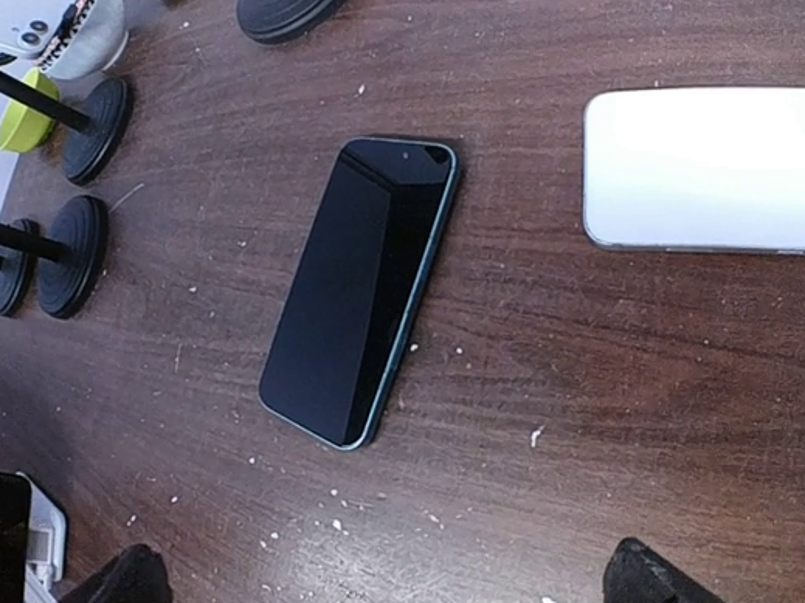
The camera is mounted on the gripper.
**Question:** Longest visible extent of the dark teal-rimmed phone at pixel x=360, y=287 (cm)?
**Answer:** ~15 centimeters

**Question:** Please estimate how far the white phone at pixel x=722, y=171 lies from the dark teal-rimmed phone at pixel x=360, y=287. In cm, please.
**Answer:** ~17 centimeters

**Question:** What's the camera's distance to the dark teal-rimmed phone at pixel x=360, y=287 (cm)?
**Answer:** ~24 centimeters

